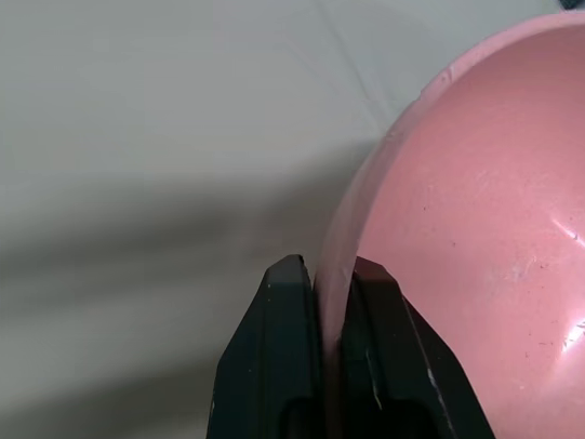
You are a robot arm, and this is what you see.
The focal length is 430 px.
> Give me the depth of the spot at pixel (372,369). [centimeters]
Approximately 6.3 cm.
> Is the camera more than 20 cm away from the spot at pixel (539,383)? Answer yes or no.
No.
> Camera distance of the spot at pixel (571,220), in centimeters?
I'd say 14.5 cm.
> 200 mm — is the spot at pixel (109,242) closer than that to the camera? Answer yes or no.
Yes.
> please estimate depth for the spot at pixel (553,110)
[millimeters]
The camera is 125 mm from the spot at pixel (553,110).
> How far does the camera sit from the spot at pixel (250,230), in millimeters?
Roughly 142 mm from the viewpoint.
